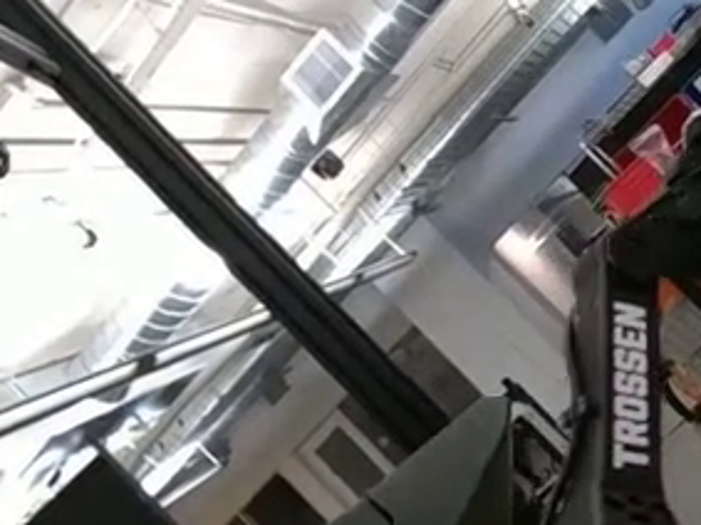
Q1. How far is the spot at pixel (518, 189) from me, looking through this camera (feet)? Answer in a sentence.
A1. The spot at pixel (518, 189) sits about 17.2 ft away.

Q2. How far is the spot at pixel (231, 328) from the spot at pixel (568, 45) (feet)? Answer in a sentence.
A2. It's about 8.9 ft.

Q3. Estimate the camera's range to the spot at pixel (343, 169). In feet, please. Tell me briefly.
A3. Close to 16.9 ft.

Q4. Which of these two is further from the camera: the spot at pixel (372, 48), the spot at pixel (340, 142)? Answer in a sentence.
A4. The spot at pixel (340, 142) lies farther out.

